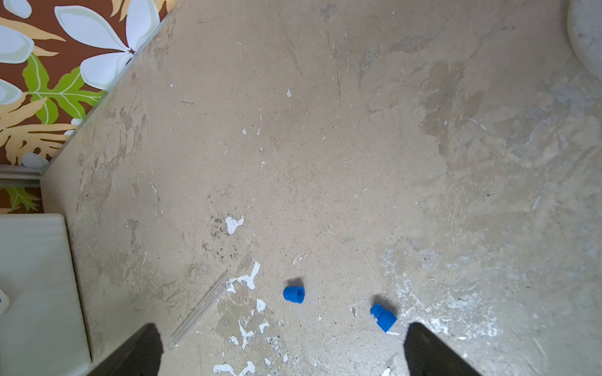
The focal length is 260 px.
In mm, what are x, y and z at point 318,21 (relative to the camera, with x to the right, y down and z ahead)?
(17, -165, 279)

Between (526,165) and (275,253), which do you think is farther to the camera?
(275,253)

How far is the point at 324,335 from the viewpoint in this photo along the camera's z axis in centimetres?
26.6

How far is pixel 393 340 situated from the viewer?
0.24 meters

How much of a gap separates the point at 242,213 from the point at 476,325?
246 millimetres

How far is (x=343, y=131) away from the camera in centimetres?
26.3

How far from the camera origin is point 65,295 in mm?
466

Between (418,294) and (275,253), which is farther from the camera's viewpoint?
(275,253)

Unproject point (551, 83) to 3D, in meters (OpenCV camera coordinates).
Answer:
(0.177, -0.069, 0.199)

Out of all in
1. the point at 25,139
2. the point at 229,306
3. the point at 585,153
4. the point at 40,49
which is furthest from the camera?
the point at 25,139

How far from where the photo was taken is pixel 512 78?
20.8 centimetres

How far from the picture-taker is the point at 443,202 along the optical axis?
22.5 cm

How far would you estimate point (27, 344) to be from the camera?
394 millimetres

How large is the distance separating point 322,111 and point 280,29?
11.0 centimetres

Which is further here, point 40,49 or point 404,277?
point 40,49

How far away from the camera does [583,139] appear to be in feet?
0.63

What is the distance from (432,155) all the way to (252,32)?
0.25 m

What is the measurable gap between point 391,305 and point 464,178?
0.391 feet

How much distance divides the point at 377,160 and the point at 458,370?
19.0 centimetres

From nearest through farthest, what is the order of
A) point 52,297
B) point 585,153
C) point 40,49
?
point 585,153 → point 40,49 → point 52,297

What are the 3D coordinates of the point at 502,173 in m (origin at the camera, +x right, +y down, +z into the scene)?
(0.152, -0.010, 0.209)

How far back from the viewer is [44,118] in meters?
0.51

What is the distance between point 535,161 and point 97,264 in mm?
644
